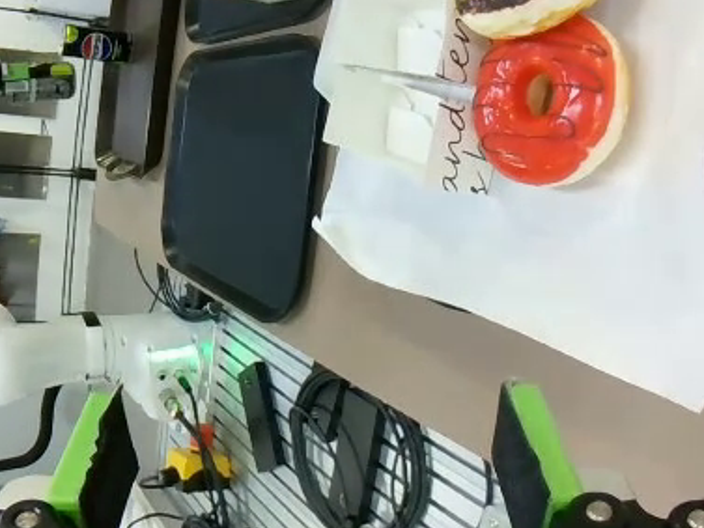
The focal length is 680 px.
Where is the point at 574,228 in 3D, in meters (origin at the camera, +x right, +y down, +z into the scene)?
(0.119, -0.017, 0.348)

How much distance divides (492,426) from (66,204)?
3914 mm

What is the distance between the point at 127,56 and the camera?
99.2 centimetres

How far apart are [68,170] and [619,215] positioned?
397.5 cm

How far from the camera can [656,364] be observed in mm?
284

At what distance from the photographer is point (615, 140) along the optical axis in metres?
0.311

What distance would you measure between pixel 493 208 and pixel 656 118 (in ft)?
0.390

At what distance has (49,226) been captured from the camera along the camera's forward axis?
3.822 metres

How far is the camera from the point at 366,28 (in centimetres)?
46.1

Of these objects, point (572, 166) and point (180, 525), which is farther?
point (180, 525)

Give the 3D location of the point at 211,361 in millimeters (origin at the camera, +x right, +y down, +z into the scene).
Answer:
(-220, 156, 1054)

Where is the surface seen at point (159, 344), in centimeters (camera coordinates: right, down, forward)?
(-31.2, 13.4, 107.0)

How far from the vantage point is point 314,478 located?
0.822 meters

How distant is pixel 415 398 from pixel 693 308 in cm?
24.1

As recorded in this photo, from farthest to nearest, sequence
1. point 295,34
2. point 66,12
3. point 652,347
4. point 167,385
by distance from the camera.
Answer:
point 66,12 → point 167,385 → point 295,34 → point 652,347

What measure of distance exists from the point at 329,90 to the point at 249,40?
0.814 ft

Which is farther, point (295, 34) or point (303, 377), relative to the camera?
point (303, 377)

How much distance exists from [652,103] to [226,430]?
86.6 centimetres

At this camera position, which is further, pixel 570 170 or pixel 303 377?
pixel 303 377

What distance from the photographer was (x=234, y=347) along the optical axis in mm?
999

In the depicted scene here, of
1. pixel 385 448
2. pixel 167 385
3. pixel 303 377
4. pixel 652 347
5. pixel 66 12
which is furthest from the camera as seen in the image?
pixel 66 12

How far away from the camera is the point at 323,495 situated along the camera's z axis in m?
0.807

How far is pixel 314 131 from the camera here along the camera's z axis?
570 mm
